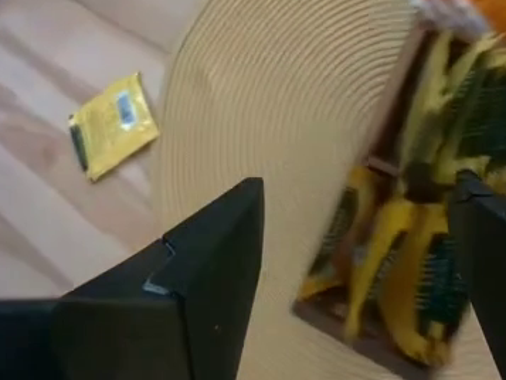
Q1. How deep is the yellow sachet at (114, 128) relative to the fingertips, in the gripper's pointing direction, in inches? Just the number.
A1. 9.2

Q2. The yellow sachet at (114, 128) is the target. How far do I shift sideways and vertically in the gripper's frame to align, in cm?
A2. left: 16.9; down: 7.2

